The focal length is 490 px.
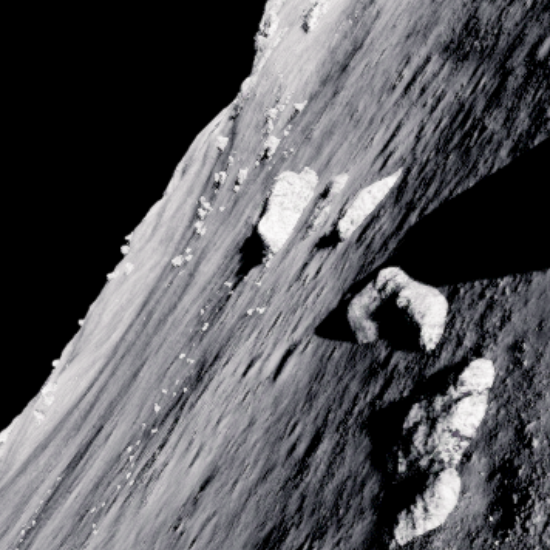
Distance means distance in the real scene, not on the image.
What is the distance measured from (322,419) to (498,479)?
5.80 meters

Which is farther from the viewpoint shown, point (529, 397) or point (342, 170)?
point (342, 170)

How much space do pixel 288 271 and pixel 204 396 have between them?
683cm

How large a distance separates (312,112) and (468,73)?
37.3m

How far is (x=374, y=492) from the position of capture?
790cm

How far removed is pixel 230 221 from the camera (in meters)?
57.9

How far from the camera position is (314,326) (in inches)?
630

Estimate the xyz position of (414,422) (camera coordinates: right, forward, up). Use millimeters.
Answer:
(2258, 7739, -2400)

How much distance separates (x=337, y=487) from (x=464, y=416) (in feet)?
10.7

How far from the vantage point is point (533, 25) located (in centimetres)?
1565

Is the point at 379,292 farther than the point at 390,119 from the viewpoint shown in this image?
No

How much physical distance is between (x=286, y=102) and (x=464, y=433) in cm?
7715

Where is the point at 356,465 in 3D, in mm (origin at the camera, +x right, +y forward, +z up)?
(1509, 8878, -3566)

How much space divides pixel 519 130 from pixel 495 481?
8848 mm

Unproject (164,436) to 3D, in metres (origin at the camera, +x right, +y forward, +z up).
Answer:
(-5.26, 23.16, -7.77)

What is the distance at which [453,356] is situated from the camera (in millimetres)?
8356

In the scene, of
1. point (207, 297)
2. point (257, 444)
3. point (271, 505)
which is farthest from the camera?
point (207, 297)

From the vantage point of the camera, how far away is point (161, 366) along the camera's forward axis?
120 ft

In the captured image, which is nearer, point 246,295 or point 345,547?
point 345,547

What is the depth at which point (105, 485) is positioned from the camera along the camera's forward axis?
26.9 meters

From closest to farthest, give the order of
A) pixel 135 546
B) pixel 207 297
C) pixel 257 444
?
1. pixel 257 444
2. pixel 135 546
3. pixel 207 297

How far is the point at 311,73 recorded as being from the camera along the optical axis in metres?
76.3

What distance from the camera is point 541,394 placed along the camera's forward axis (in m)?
6.12
